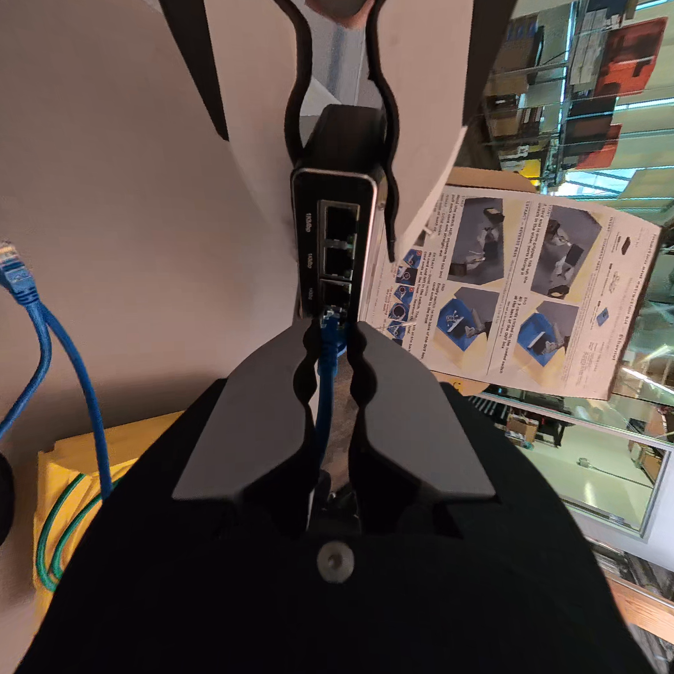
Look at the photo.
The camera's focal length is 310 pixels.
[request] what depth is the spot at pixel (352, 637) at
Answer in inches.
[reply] Looking through the camera, the spot at pixel (352, 637) is about 1.6 in away.
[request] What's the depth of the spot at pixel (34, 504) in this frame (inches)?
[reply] From where the picture was taken, the spot at pixel (34, 504) is about 12.5 in away.
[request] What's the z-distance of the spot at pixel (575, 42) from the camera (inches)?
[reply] The distance from the camera to the spot at pixel (575, 42) is 98.9 in.
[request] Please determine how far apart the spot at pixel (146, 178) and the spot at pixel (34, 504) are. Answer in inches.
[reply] Straight-line distance, the spot at pixel (146, 178) to the spot at pixel (34, 504): 14.0 in.
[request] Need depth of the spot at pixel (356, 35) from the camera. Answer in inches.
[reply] From where the picture was taken, the spot at pixel (356, 35) is about 22.2 in away.
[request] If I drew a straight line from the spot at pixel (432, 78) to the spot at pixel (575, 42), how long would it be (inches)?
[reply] Going straight from the spot at pixel (432, 78) to the spot at pixel (575, 42) covers 149.0 in.
